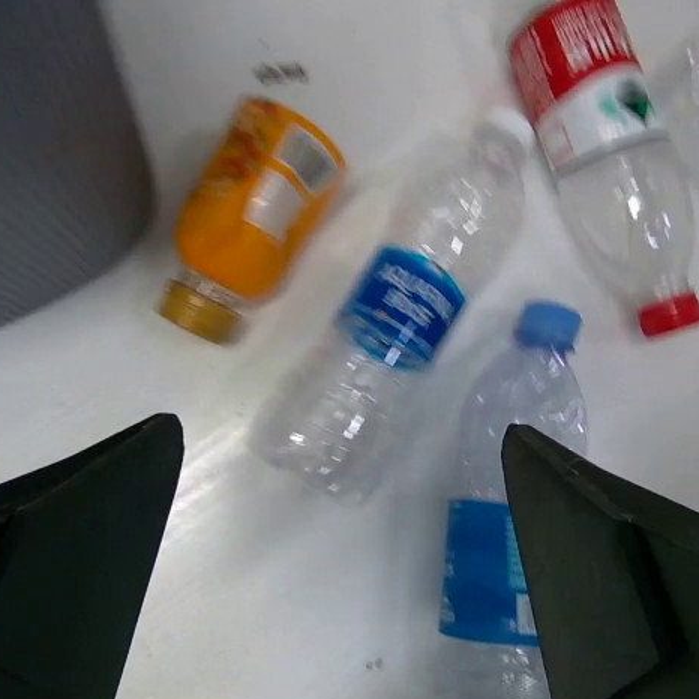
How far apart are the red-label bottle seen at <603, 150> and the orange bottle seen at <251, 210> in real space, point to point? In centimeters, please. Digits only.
18.2
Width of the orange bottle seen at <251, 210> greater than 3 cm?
yes
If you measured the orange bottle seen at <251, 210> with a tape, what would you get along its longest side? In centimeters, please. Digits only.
11.5
